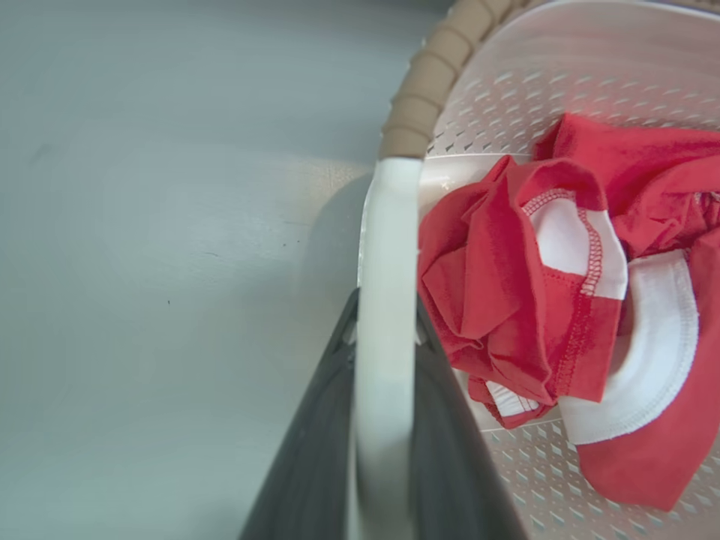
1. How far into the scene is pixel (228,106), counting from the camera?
24.9 centimetres
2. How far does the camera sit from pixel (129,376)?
25.5 centimetres
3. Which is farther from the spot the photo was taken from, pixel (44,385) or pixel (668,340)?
pixel (44,385)
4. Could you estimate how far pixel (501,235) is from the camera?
15.1 centimetres
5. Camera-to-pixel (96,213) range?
24.5 centimetres
